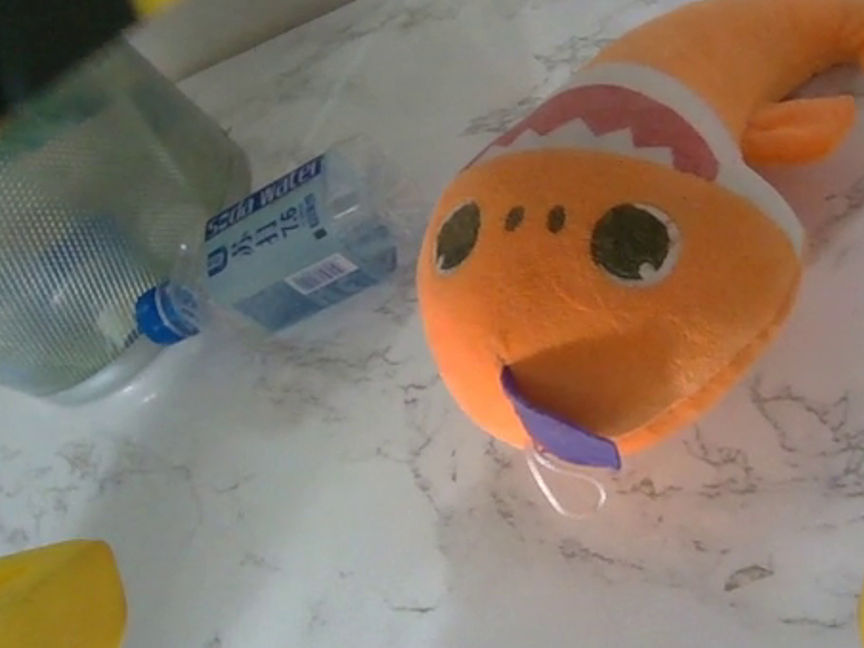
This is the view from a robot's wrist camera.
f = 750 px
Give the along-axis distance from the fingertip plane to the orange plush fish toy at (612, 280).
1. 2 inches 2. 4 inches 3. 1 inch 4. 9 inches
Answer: 2
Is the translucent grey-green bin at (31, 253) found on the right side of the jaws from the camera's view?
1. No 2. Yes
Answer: 1
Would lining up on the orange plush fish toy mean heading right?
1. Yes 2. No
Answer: 1
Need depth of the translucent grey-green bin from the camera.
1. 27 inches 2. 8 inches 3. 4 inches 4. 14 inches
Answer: 4
